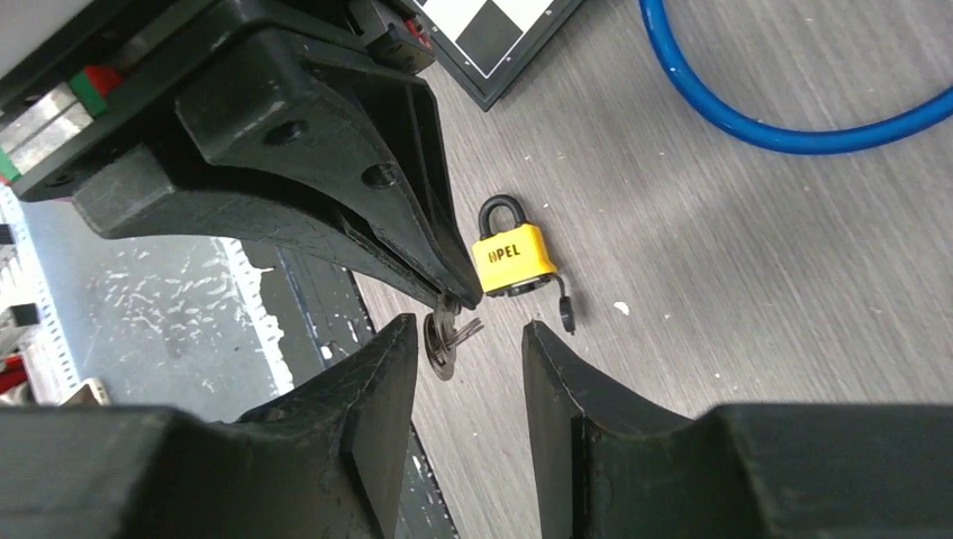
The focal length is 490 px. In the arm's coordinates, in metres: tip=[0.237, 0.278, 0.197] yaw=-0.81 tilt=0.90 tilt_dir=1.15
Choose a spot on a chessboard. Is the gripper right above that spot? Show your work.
Chessboard: at (491, 34)
Where the gripper would land: (597, 280)
Gap right in the picture ≈ -0.064 m
Gap up in the picture ≈ 0.158 m
Picture right, in the arm's axes = (cos(yaw), sin(yaw)) = (cos(-0.81), sin(-0.81)) = (0.689, -0.724)
Picture up, in the arm's axes = (-sin(yaw), cos(yaw)) = (0.724, 0.689)
Move = gap right × picture right + gap up × picture up = -0.064 × (0.689, -0.724) + 0.158 × (0.724, 0.689) = (0.070, 0.155) m
New position = tip + move = (0.237, 0.278) + (0.070, 0.155) = (0.307, 0.433) m
Length of the move = √(0.070² + 0.155²) = 0.170 m
Lined up (within 0.02 m)? 0.170 ≥ 0.02, so no
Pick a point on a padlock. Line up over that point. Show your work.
Padlock: at (510, 255)
Where the gripper would land: (597, 280)
Gap right in the picture ≈ -0.049 m
Gap up in the picture ≈ 0.016 m
Picture right, in the arm's axes = (cos(yaw), sin(yaw)) = (cos(-0.81), sin(-0.81)) = (0.689, -0.724)
Picture up, in the arm's axes = (-sin(yaw), cos(yaw)) = (0.724, 0.689)
Move = gap right × picture right + gap up × picture up = -0.049 × (0.689, -0.724) + 0.016 × (0.724, 0.689) = (-0.022, 0.046) m
New position = tip + move = (0.237, 0.278) + (-0.022, 0.046) = (0.215, 0.324) m
Length of the move = √((-0.022)² + 0.046²) = 0.051 m
Lined up before moving (within 0.02 m)? 0.051 ≥ 0.02, so no
